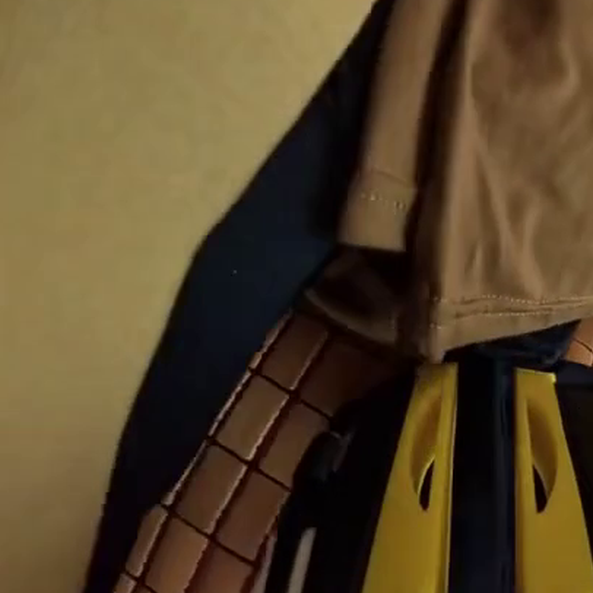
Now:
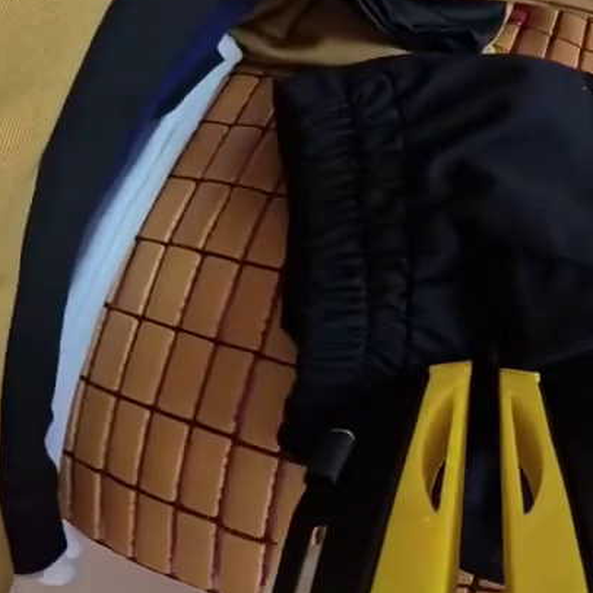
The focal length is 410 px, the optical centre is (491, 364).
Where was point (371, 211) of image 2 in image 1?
out of view
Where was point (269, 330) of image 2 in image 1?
out of view
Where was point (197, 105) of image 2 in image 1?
hidden
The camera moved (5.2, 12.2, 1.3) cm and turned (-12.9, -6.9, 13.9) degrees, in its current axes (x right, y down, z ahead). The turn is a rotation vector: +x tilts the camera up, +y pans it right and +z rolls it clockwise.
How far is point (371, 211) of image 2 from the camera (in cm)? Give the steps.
Match in image 1: out of view, so can't triangulate
Estimated depth ~ 14.8 cm
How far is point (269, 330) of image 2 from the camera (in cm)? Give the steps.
Match in image 1: out of view, so can't triangulate
Estimated depth ~ 16.9 cm
